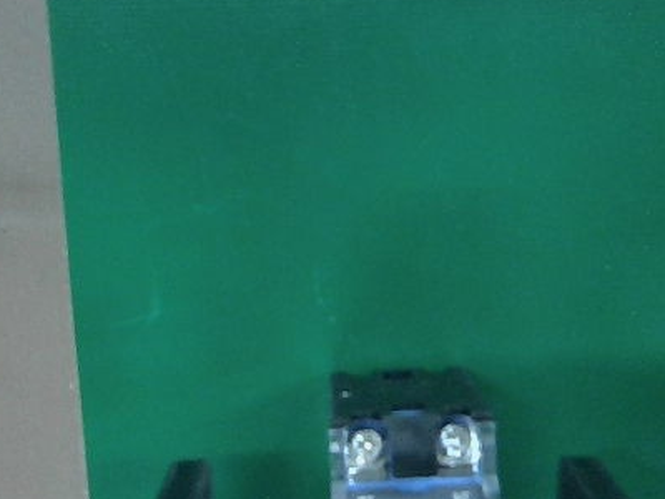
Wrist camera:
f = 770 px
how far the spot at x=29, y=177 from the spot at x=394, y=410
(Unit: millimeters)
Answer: The distance is about 138 mm.
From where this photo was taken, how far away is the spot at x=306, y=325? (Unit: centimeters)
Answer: Depth: 15.9 cm.
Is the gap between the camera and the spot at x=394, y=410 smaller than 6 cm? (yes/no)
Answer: No
